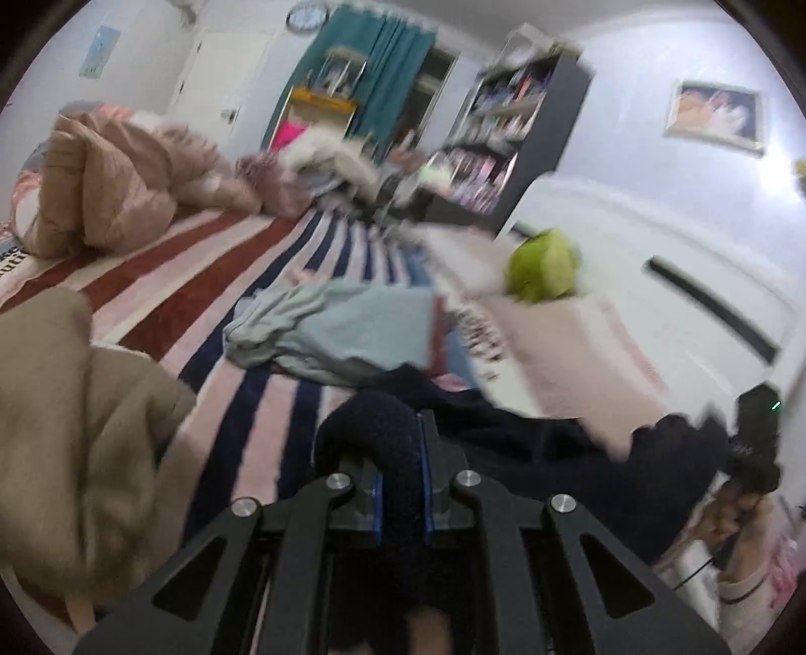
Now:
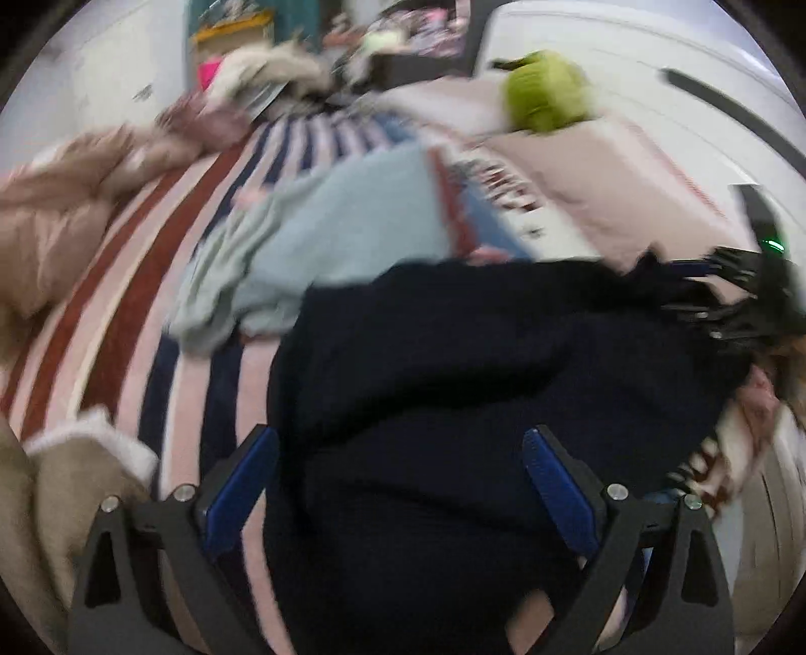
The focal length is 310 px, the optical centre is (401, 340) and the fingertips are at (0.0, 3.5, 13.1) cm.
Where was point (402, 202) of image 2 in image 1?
[406, 326]
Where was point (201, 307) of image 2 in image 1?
[258, 333]
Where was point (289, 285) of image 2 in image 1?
[319, 349]
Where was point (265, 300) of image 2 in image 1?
[300, 350]
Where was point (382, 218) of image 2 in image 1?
[391, 331]
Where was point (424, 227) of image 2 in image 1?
[416, 347]
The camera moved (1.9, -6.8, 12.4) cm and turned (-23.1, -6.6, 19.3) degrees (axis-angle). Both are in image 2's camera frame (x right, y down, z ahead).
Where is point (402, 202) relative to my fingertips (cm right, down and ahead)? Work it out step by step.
In image 1: (406, 326)
Lens distortion: too large to triangulate
Depth by eye: about 25.2 cm
Right of the camera: about 0.1 cm
Down from the camera: about -12.0 cm
Offset = (right, down, depth) - fingertips = (0.1, -12.0, 25.2) - (0.0, 3.5, 13.1) = (0.1, -15.5, 12.1) cm
Between the fingers? no
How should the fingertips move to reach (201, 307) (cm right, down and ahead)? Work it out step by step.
In image 1: (258, 333)
Lens distortion: too large to triangulate
Depth by eye: about 22.4 cm
Right of the camera: about -17.1 cm
Down from the camera: about -2.8 cm
Offset = (right, down, depth) - fingertips = (-17.1, -2.8, 22.4) - (0.0, 3.5, 13.1) = (-17.1, -6.3, 9.3) cm
Between the fingers? no
